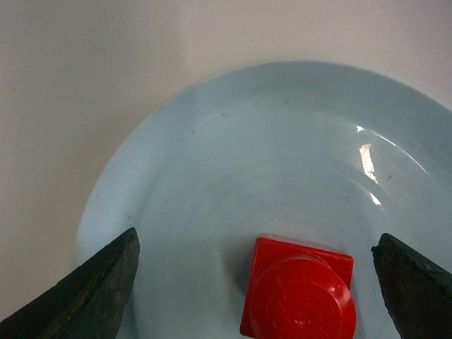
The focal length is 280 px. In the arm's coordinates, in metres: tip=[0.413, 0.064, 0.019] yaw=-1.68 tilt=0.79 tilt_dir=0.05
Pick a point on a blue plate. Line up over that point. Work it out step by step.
Blue plate: pixel (212, 176)
Spot straight below the gripper: (257, 240)
Offset right in the picture ≈ -0.021 m
Offset up in the picture ≈ 0.029 m
Picture right, in the arm's axes = (cos(yaw), sin(yaw)) = (cos(-1.68), sin(-1.68)) = (-0.109, -0.994)
Picture up, in the arm's axes = (-sin(yaw), cos(yaw)) = (0.994, -0.109)
Move = offset right × picture right + offset up × picture up = -0.021 × (-0.109, -0.994) + 0.029 × (0.994, -0.109) = (0.031, 0.018) m
Target = tip + move = (0.413, 0.064) + (0.031, 0.018) = (0.444, 0.082) m
Distance to move = √(0.031² + 0.018²) = 0.036 m
Lined up before moving (within 0.02 m)? 0.036 ≥ 0.02, so no
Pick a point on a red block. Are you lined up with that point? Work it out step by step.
Red block: pixel (300, 296)
Spot straight below the gripper: (257, 240)
Offset right in the picture ≈ 0.014 m
Offset up in the picture ≈ -0.016 m
Picture right, in the arm's axes = (cos(yaw), sin(yaw)) = (cos(-1.68), sin(-1.68)) = (-0.109, -0.994)
Picture up, in the arm's axes = (-sin(yaw), cos(yaw)) = (0.994, -0.109)
Move = offset right × picture right + offset up × picture up = 0.014 × (-0.109, -0.994) + (-0.016) × (0.994, -0.109) = (-0.017, -0.012) m
Target = tip + move = (0.413, 0.064) + (-0.017, -0.012) = (0.396, 0.052) m
Distance to move = √((-0.017)² + (-0.012)²) = 0.021 m
Lined up (within 0.02 m)? 0.021 ≥ 0.02, so no
